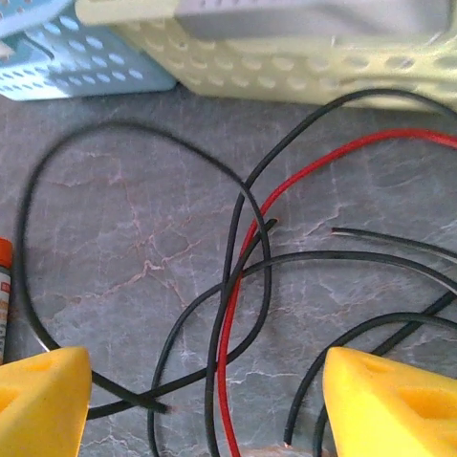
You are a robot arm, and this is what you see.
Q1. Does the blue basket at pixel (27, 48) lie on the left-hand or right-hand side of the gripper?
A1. left

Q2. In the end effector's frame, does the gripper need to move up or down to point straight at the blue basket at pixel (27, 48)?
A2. up

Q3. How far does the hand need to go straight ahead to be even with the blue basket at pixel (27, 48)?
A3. around 16.1 cm

